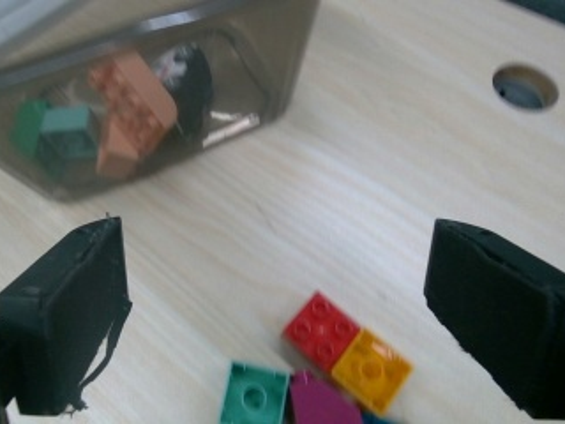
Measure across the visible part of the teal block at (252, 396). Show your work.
True span ≈ 3.0 cm
Opposite edges: (227, 392), (284, 403)
Span in pixels = √((284 - 227)² + (403 - 392)²) = 58 px
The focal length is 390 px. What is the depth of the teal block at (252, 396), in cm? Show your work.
Distance = focal length · true span / span in pixels = 390 · 3.0 / 58 = 20.2 cm
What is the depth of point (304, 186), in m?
0.27
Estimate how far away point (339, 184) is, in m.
0.27
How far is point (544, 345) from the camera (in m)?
0.06
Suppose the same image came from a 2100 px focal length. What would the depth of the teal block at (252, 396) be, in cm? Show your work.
Distance = focal length · true span / span in pixels = 2100 · 3.0 / 58 = 108.6 cm
